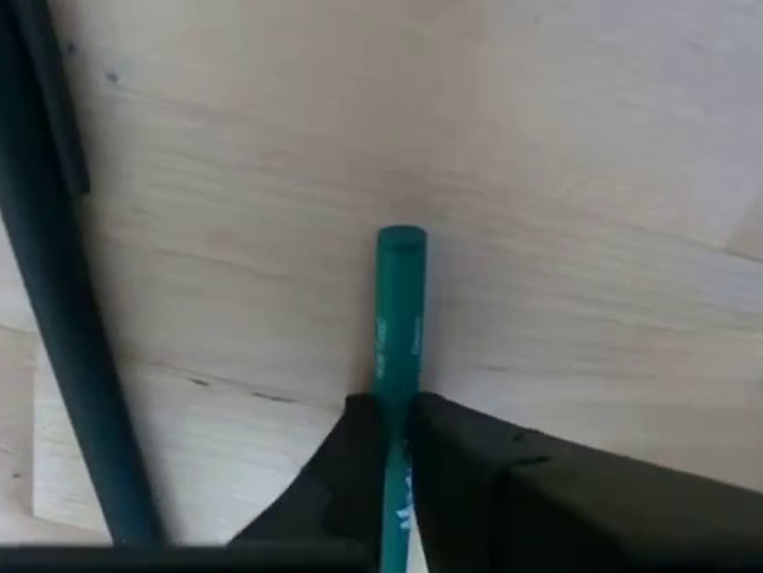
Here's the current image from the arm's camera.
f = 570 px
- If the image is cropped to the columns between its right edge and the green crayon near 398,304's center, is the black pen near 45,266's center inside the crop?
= no
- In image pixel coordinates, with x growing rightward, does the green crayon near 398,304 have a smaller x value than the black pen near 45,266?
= no
